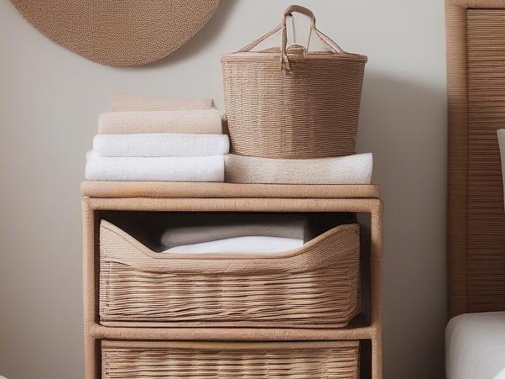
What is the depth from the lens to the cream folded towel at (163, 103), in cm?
214.3
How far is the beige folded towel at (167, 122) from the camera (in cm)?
202.7
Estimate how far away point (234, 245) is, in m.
2.002
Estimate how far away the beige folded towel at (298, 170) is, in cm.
202.3
